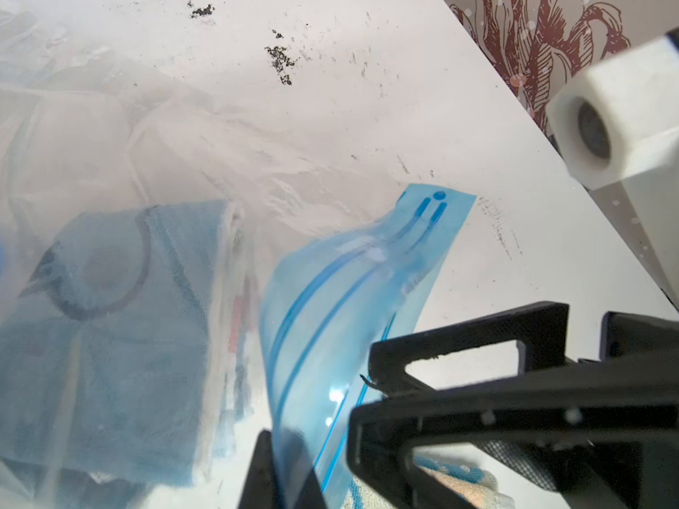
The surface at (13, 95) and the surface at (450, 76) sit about 0.46 m from each other.
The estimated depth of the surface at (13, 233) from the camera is 0.23 m.
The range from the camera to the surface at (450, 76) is 0.48 m.
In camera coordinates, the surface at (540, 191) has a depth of 0.47 m.
